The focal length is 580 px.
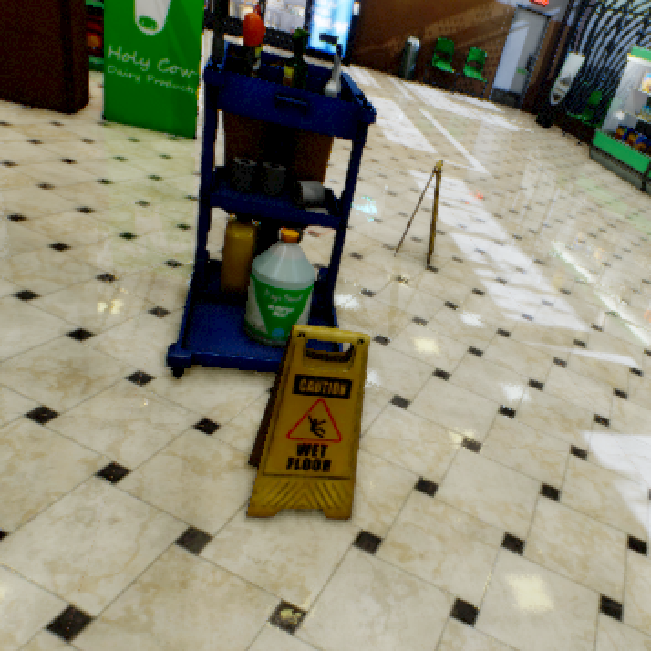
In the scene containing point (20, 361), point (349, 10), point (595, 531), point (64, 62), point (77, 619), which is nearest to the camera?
point (77, 619)

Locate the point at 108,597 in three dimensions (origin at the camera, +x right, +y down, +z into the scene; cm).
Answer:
(-66, 84, 184)

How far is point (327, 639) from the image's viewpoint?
1.79 meters

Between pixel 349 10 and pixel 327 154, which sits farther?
pixel 349 10

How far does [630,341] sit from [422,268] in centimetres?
174

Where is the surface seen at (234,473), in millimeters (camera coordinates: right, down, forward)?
(-353, 605, 2381)

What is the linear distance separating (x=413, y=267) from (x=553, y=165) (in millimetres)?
6924

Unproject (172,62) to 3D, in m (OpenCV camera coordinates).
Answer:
(-1.39, -2.46, 6.23)

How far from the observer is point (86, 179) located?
4870mm

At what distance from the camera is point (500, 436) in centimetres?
289

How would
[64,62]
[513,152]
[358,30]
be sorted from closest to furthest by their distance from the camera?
[64,62], [513,152], [358,30]

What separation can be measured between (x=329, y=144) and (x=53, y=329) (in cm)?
177

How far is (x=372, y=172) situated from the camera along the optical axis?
696 cm

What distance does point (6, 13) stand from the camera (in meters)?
5.84

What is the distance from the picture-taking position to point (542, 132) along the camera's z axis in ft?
44.9

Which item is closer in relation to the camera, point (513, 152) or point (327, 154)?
point (327, 154)

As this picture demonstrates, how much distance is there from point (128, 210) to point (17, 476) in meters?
2.67

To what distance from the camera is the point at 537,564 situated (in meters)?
2.17

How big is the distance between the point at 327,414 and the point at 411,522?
0.62 meters

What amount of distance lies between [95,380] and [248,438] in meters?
0.74

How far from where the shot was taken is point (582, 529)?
7.82 ft

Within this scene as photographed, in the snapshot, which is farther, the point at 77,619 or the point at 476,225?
the point at 476,225

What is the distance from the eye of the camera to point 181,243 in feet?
13.8
